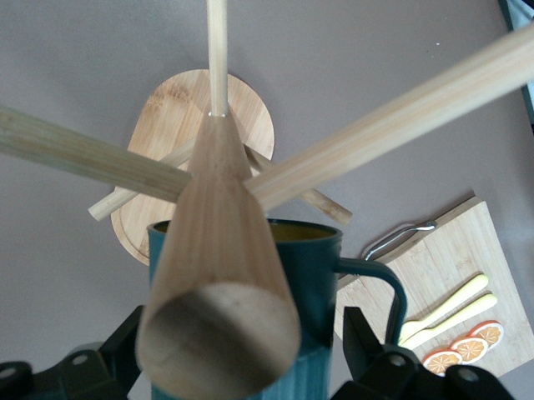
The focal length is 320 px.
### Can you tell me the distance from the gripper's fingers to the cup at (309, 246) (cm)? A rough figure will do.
roughly 7 cm

